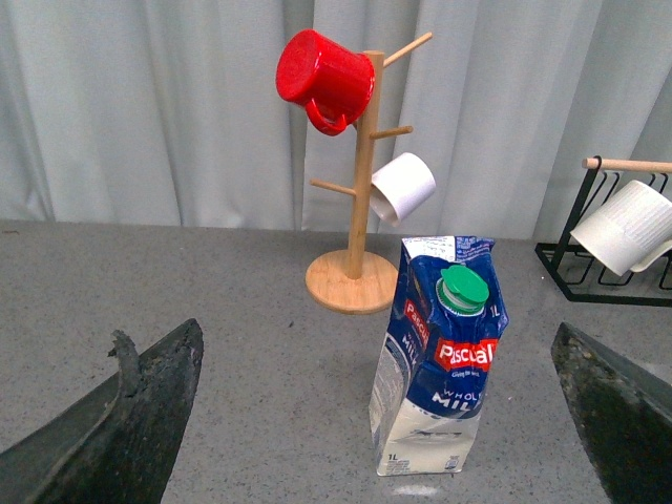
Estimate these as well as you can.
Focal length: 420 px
Input: Suppose the milk at (x=436, y=358) stays put and the red mug at (x=323, y=74) gets nudged toward it. Seen from the camera, does the red mug at (x=323, y=74) slide right or left?
Output: right
Input: Would a robot be mistaken if it reported that the milk at (x=436, y=358) appears left of the red mug at (x=323, y=74) in the camera image?
Output: yes
